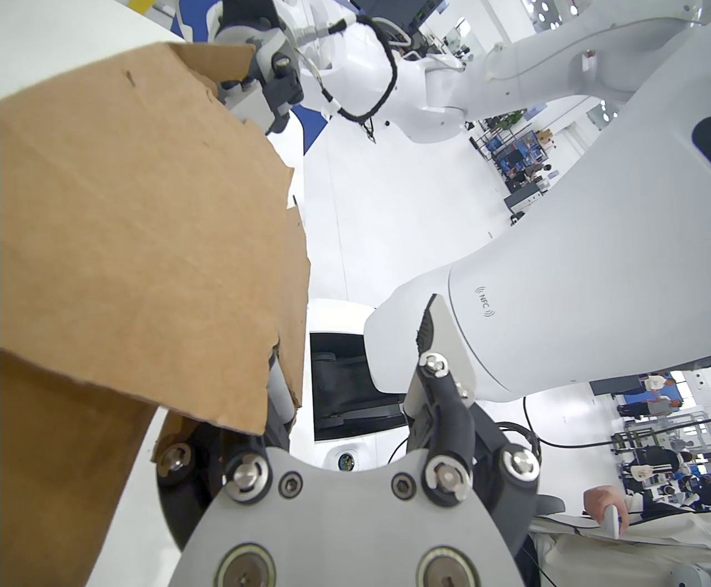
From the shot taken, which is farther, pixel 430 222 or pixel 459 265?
pixel 430 222

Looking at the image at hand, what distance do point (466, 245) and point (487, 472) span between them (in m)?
3.771

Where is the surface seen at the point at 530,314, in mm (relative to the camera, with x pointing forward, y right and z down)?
(276, 195, 14)

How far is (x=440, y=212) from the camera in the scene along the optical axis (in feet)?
10.716

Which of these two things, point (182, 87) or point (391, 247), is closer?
point (182, 87)

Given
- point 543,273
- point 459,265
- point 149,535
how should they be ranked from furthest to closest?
point 459,265
point 543,273
point 149,535

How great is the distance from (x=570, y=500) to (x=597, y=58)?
372.6 centimetres

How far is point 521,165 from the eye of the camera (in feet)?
17.997

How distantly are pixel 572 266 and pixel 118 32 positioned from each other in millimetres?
691

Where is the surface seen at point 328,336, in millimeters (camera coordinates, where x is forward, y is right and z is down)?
(840, -54, 113)

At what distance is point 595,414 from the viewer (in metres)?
3.828

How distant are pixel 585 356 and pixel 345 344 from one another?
69.4cm

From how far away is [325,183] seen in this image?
189.6cm

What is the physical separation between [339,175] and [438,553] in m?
2.260

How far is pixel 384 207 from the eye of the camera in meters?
2.330

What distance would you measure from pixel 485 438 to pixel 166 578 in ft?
0.910

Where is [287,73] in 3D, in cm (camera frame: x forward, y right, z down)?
(14.7, -3.4, -13.1)

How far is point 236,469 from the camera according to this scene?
60mm

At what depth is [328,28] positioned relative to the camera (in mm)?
207

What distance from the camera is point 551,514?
0.678 m

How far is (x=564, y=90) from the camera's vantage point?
0.321 metres

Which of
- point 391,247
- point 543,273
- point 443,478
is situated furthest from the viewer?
point 391,247

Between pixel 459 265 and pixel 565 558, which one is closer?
pixel 459 265
